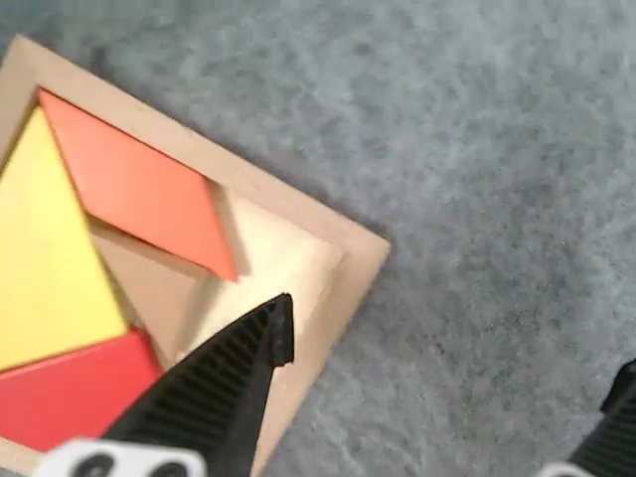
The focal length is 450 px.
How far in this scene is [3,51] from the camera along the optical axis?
12.7 centimetres

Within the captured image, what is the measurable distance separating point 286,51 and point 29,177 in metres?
0.083

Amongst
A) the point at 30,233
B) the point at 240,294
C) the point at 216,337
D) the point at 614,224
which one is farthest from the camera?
the point at 614,224

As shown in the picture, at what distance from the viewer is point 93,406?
0.463 ft

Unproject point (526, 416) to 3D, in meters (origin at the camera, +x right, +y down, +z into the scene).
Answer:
(0.080, 0.072, 0.181)

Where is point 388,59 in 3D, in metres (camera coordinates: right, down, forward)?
(0.020, -0.059, 0.146)

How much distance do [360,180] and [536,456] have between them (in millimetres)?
137

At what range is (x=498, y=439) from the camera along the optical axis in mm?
180

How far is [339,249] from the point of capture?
0.153m

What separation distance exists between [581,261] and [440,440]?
0.088m

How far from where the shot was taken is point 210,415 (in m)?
0.084

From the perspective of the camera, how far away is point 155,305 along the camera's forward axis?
14.0cm

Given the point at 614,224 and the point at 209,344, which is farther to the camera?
the point at 614,224

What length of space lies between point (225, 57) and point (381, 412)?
13.5 centimetres

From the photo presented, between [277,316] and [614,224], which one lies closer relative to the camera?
[277,316]

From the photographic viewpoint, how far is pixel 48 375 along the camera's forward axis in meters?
0.137

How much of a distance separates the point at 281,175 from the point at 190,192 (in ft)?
0.098

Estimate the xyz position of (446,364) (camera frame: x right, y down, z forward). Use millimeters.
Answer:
(45, 48, 170)

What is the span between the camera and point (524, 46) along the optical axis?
0.153 meters

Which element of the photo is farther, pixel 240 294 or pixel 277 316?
pixel 240 294

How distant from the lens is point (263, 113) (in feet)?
0.468

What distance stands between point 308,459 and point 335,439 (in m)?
0.012

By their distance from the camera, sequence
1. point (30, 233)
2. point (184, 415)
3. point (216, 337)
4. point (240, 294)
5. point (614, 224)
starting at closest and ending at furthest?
point (184, 415) < point (216, 337) < point (30, 233) < point (240, 294) < point (614, 224)
